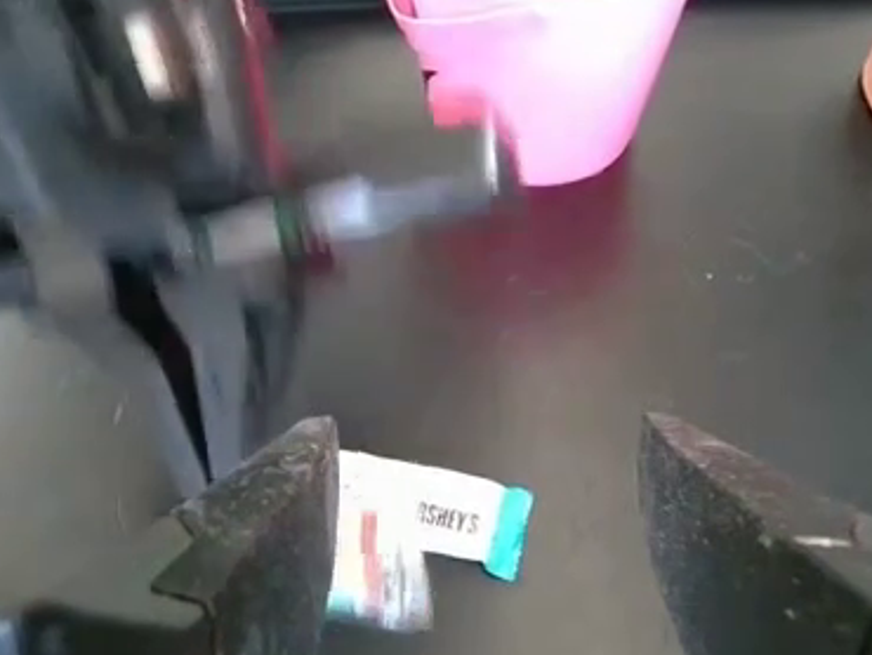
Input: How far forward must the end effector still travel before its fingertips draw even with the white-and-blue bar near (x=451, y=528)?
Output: 144 mm
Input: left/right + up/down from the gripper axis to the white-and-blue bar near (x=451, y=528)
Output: 5 mm to the right; 112 mm down
